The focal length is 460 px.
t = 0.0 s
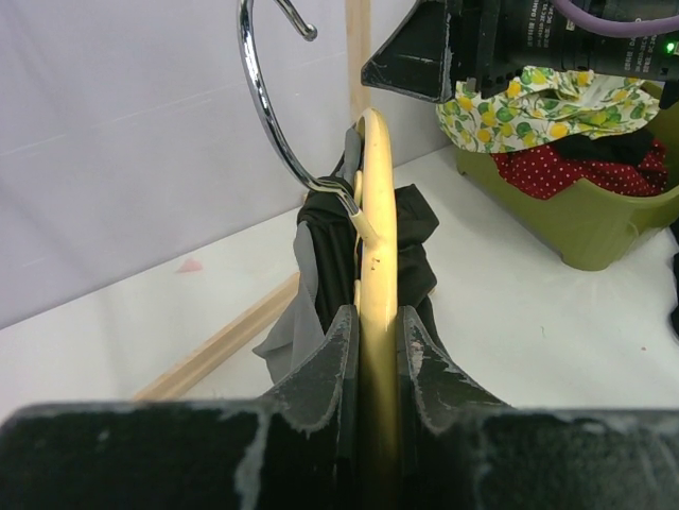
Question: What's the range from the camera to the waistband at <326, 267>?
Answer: 208mm

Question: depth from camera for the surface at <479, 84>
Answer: 285mm

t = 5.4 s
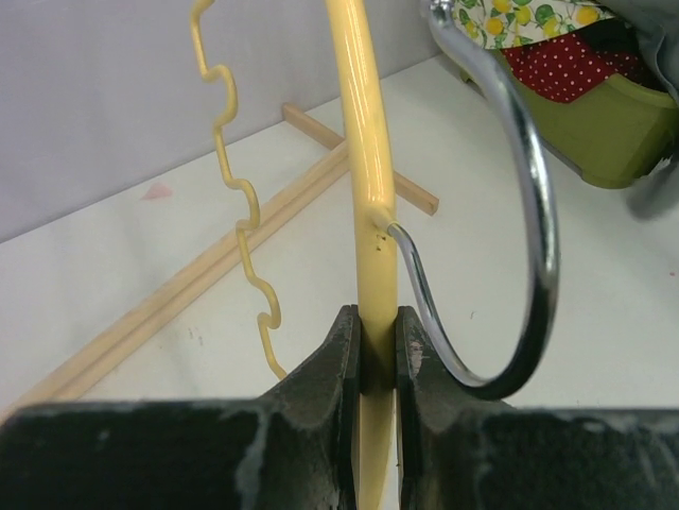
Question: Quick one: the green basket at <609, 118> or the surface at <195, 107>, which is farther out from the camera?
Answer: The surface at <195, 107>

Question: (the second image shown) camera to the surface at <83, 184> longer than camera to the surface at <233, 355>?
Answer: Yes

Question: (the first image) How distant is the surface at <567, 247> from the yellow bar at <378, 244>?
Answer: 588mm

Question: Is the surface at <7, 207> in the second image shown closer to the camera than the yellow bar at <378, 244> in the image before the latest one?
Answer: No

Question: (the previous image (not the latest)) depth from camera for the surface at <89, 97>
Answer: 530mm

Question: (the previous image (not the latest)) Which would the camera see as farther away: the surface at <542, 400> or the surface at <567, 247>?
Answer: The surface at <567, 247>

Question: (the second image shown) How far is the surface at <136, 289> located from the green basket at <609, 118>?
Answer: 575mm

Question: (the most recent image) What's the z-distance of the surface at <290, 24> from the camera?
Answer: 584mm

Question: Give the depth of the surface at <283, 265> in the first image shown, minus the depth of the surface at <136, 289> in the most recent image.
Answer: 150mm

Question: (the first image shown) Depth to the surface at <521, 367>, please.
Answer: 567mm

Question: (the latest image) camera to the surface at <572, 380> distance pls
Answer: 451mm

